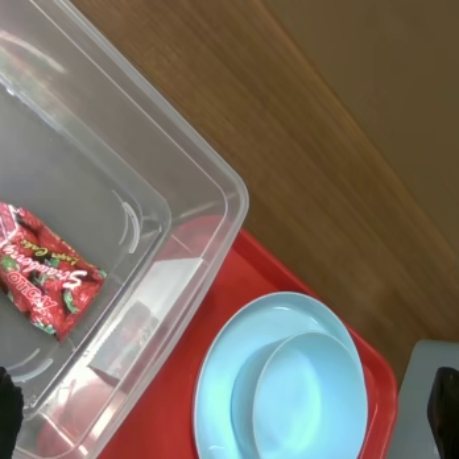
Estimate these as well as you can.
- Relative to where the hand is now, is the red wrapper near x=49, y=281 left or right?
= left
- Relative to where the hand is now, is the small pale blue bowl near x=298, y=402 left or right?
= right
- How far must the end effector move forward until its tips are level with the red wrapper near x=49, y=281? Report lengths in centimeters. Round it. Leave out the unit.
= 16
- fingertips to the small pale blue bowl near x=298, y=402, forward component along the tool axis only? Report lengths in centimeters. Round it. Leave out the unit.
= 21
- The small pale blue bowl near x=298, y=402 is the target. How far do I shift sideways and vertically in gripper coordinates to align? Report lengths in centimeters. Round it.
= right 7, down 23
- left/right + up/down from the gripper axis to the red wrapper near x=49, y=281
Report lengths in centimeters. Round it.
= left 11, down 7
